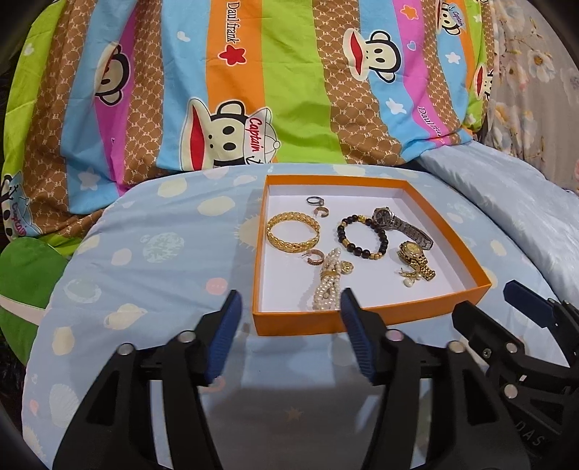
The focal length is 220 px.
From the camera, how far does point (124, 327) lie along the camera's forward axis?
0.450 ft

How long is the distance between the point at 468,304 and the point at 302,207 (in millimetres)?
221

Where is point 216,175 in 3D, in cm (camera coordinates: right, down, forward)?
(-12.1, -9.9, 34.6)

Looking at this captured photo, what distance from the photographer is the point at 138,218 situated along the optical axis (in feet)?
0.83

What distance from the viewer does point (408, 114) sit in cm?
48.6

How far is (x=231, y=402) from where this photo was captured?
106mm

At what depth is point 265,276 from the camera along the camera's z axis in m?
0.19

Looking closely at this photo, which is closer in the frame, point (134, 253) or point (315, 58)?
point (134, 253)

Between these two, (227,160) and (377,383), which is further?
(227,160)

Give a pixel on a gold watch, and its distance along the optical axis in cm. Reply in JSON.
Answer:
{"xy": [416, 259], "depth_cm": 19.2}

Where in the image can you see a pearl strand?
[328, 286]

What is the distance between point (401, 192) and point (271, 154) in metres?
0.28

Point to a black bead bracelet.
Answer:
[362, 237]

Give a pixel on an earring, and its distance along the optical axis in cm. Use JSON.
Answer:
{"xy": [409, 277], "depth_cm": 18.6}

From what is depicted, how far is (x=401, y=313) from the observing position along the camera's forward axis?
0.462 ft

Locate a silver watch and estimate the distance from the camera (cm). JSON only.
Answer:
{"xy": [402, 224], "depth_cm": 24.3}

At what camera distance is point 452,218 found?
0.901 feet

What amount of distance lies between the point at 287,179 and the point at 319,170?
113 millimetres

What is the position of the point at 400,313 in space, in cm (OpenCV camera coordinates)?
(8.1, 5.7, 14.0)

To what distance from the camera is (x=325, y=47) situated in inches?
16.66

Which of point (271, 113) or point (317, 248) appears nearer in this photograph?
point (317, 248)

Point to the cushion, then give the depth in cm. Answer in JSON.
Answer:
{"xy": [145, 253], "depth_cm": 20.6}

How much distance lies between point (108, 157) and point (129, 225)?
323 mm
